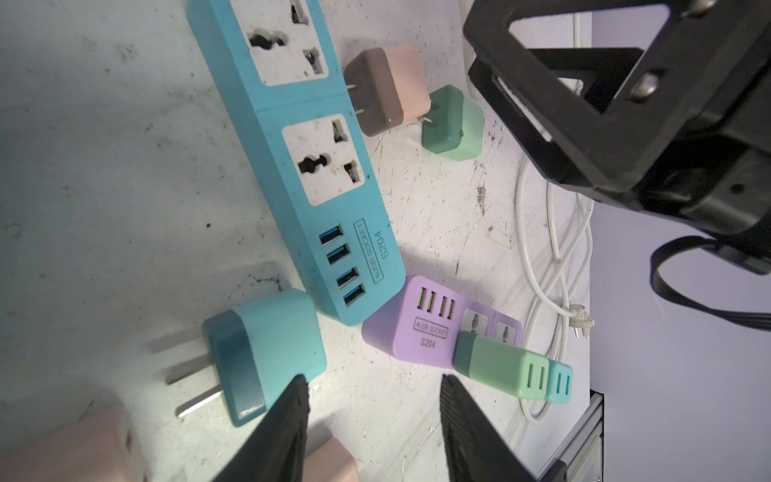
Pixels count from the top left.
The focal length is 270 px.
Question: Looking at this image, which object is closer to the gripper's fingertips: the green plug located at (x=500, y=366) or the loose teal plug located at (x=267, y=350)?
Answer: the loose teal plug

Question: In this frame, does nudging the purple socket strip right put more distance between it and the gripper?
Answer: yes

